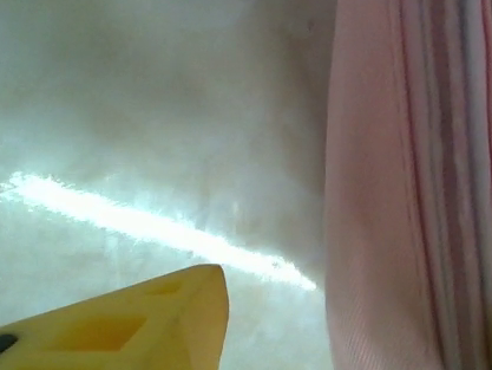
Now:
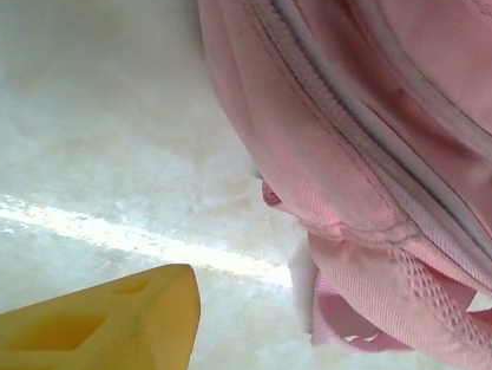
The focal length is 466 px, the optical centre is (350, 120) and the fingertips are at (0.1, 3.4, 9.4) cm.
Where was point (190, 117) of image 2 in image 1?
[198, 148]
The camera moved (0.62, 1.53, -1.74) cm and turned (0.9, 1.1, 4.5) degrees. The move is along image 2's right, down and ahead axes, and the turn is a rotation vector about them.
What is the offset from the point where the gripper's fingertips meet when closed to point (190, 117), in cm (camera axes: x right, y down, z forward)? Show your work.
Same point in image 1: (198, 148)
Lens distortion: small
With the camera's turn undone = (198, 148) rotated by (-0.9, -1.1, -4.5) degrees = (191, 168)
Disparity in y = 168 − 117 = 51 px
Pixels from centre = 168 − 120 = 48 px
Depth = (focal length × move down − pixels from centre × move ahead) ÷ disparity = (466 × 1.53 − 48 × (-1.74)) ÷ 51 = (712.98 − (-83.52)) ÷ 51 = 796.5 ÷ 51 = 15.6 cm
Right of the camera = (x − centre x) × depth ÷ focal length = (190 − 350) × 15.6 ÷ 466 = -5.4 cm
Down from the camera = (y − centre y) × depth ÷ focal length = (117 − 120) × 15.6 ÷ 466 = -0.1 cm
Offset = (right, down, depth) − fingertips = (-5.4, -0.1, 15.6) − (0.1, 3.4, 9.4) = (-5.5, -3.5, 6.2) cm
Between the fingers? no
